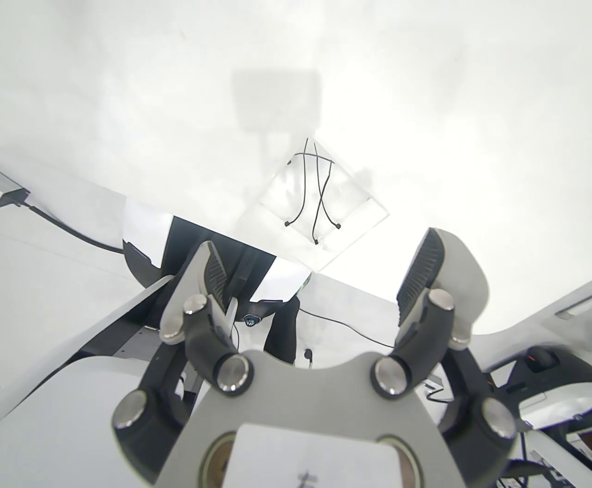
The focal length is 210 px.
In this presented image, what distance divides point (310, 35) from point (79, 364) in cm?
41.8

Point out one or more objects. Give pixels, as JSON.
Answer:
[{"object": "clear square sheet", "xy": [356, 217]}]

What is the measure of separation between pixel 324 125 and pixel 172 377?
185 millimetres

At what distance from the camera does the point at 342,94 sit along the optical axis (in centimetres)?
16.4

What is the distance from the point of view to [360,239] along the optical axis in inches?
9.37

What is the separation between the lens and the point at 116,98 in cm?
16.8

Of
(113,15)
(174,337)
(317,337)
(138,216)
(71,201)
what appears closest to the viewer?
(174,337)

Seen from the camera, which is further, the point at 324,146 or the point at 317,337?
the point at 317,337

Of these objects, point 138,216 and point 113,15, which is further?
point 138,216

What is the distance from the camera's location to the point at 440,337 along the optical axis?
0.07 meters

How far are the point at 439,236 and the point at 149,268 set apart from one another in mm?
840

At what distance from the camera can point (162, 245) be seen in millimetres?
622

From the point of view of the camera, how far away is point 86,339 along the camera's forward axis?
0.31m

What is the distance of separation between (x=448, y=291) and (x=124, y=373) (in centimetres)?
36.6

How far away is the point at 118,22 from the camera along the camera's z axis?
0.470 ft

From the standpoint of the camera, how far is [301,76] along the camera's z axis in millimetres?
159

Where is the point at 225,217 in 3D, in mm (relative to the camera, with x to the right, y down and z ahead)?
(-96, -11, 224)

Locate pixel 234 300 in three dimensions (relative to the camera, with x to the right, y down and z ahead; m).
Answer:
(-0.258, 0.235, 0.665)
